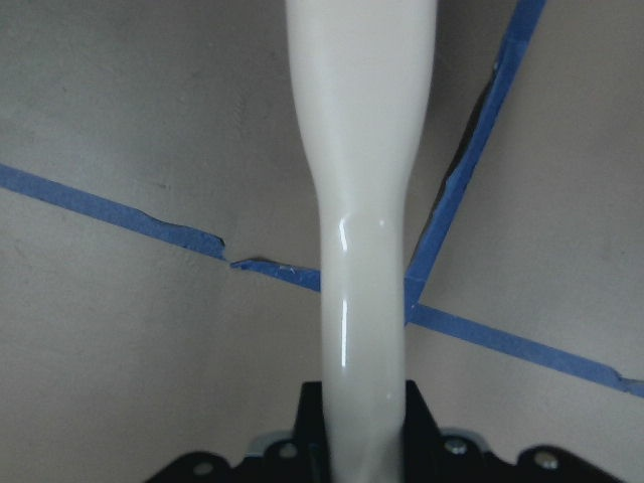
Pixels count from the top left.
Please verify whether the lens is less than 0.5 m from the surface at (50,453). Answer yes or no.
yes
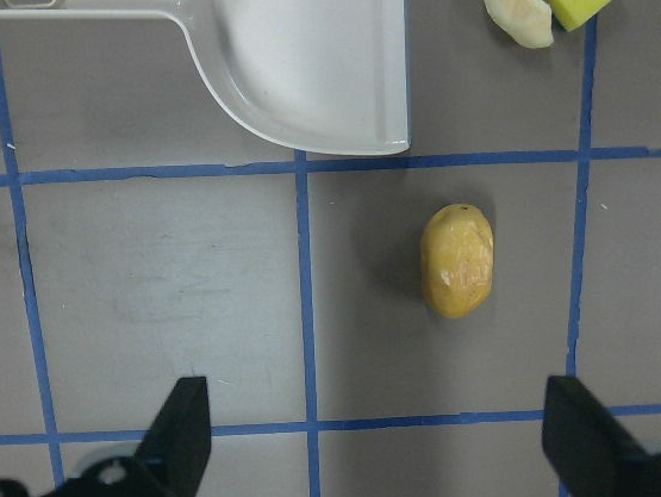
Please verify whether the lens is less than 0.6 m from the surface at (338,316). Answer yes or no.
yes
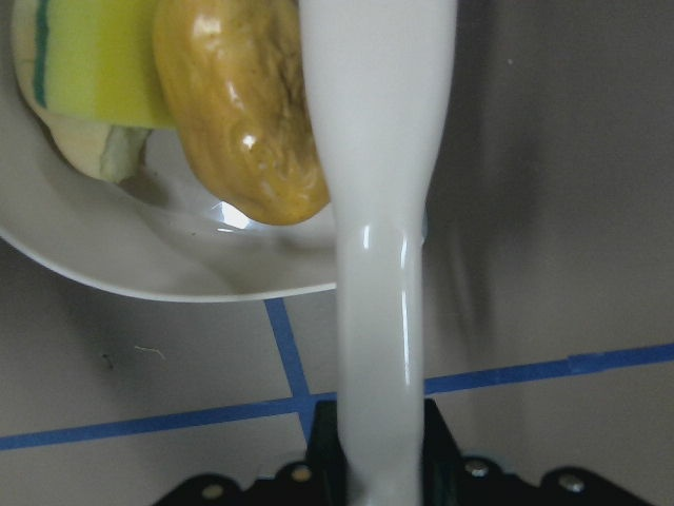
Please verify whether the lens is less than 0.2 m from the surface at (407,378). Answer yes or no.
yes
